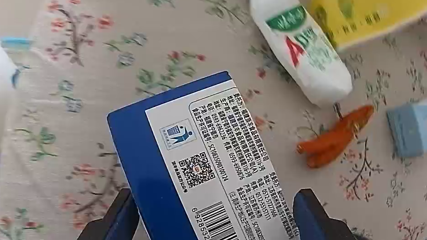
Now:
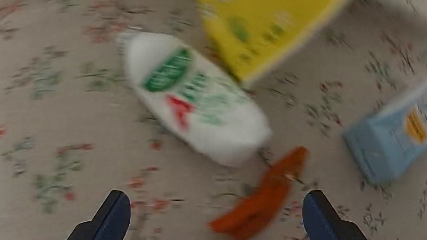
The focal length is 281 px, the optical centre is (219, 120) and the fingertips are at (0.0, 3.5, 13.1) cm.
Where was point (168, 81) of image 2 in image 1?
[287, 26]
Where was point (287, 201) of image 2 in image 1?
[347, 148]
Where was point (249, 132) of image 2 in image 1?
[342, 82]
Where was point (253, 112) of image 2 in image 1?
[345, 70]
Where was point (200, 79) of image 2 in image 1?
[309, 32]
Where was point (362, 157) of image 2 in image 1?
[399, 131]
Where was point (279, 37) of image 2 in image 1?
[375, 23]
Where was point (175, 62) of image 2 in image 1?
[294, 13]
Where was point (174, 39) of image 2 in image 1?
out of view
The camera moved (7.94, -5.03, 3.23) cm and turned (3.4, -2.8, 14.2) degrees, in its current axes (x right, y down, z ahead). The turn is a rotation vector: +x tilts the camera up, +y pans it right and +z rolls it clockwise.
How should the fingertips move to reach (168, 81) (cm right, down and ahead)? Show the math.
In image 1: (287, 26)
Lens distortion: small
With the camera's turn undone = (287, 26) rotated by (-3.4, 2.8, -14.2) degrees = (277, 28)
Shift in x = 277 − 168 = 109 px
Pixels from centre = 277 − 219 = 58 px
Depth = (focal length × move right − pixels from centre × move ahead) ÷ shift = (281 × 7.94 − 58 × 3.23) ÷ 109 = (2231.14 − 187.34) ÷ 109 = 2043.8 ÷ 109 = 18.8 cm
Right of the camera = (x − centre x) × depth ÷ focal length = (168 − 219) × 18.8 ÷ 281 = -3.4 cm
Down from the camera = (y − centre y) × depth ÷ focal length = (81 − 120) × 18.8 ÷ 281 = -2.6 cm
From the fingertips = (right, down, depth) − fingertips = (-3.4, -2.6, 18.8) − (0.0, 3.5, 13.1) = (-3.4, -6.1, 5.7) cm
Between the fingers? no
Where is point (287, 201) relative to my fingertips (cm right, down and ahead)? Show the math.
In image 1: (347, 148)
Lens distortion: too large to triangulate
Estimated depth ≈ 19.3 cm
Right of the camera ≈ 4.9 cm
Down from the camera ≈ 5.8 cm
From the fingertips = (right, down, depth) − fingertips = (4.9, 5.8, 19.3) − (0.0, 3.5, 13.1) = (4.9, 2.3, 6.2) cm
Between the fingers? no
